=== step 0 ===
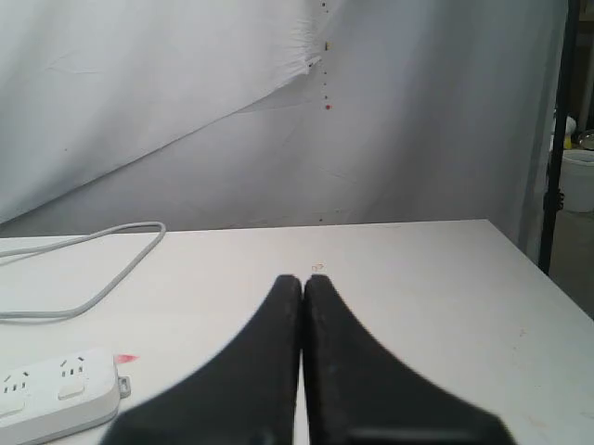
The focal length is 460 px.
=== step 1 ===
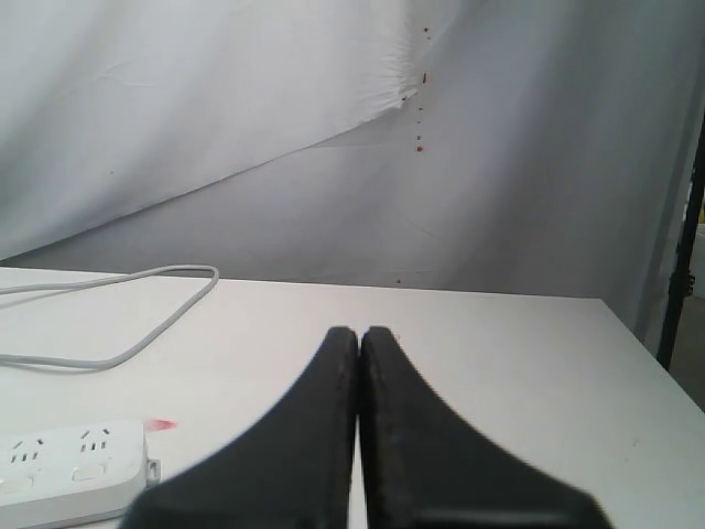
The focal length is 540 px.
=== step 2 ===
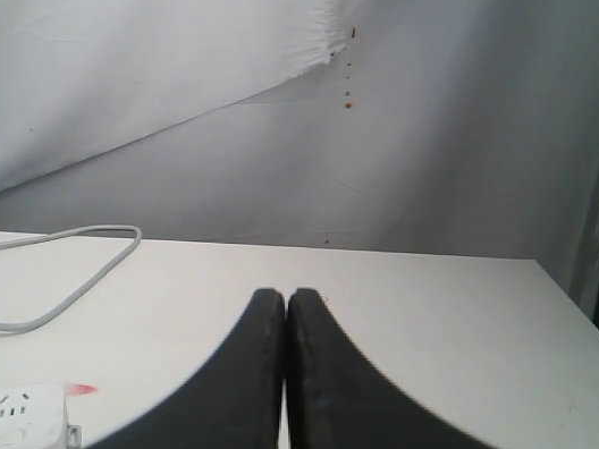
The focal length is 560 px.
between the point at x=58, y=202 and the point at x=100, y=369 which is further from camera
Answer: Looks like the point at x=58, y=202.
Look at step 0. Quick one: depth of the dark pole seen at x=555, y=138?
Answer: Close to 68.8 centimetres.
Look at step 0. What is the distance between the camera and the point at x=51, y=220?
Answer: 74.8 centimetres, roughly.
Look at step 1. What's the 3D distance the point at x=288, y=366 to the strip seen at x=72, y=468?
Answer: Around 20.3 centimetres, point to point.
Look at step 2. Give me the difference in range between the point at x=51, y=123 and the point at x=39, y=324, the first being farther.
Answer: Roughly 19.7 centimetres.
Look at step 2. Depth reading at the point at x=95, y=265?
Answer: It's 60.8 centimetres away.
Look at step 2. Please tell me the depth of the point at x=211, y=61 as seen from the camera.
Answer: 69.5 centimetres, roughly.
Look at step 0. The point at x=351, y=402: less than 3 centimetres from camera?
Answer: No.
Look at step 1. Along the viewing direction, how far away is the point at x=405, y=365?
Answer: About 9.8 centimetres.
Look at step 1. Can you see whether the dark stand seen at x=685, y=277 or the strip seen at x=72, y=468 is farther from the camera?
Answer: I think the dark stand.
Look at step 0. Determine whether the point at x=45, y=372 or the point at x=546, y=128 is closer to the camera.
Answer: Going with the point at x=45, y=372.
